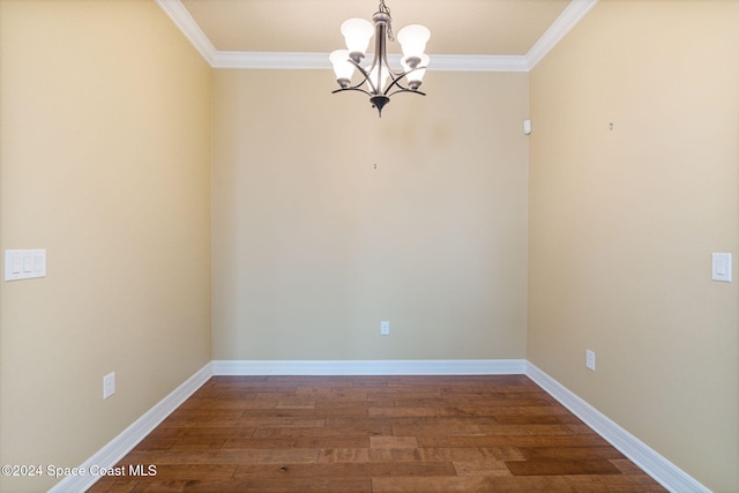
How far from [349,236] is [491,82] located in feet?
6.38

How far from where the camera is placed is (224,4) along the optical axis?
230 centimetres

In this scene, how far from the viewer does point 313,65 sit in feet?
9.70

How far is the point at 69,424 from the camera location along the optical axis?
1544 mm

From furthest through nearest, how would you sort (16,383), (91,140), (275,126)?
(275,126)
(91,140)
(16,383)

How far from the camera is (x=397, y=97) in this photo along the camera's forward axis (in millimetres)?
3002

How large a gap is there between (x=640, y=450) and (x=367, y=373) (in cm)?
195

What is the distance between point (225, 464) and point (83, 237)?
142 cm

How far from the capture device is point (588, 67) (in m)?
2.22

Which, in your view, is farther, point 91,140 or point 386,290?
point 386,290

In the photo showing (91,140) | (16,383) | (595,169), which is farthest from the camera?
(595,169)

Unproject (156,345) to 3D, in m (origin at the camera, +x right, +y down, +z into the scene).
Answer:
(-1.44, 0.67, 2.20)

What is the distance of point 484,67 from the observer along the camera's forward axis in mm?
3006

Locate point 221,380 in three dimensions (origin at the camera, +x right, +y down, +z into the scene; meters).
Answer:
(-1.33, 1.20, 2.92)

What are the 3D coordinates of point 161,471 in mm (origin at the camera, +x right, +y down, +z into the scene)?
(-1130, 1221, 1767)

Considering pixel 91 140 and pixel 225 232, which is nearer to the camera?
pixel 91 140

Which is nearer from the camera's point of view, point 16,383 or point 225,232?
point 16,383

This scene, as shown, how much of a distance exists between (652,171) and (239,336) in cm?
324

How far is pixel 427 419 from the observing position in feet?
7.49

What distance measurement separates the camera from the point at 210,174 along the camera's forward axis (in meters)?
2.98

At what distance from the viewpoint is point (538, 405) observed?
8.14 feet

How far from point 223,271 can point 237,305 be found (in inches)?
13.2

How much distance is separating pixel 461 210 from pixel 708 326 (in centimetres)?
185
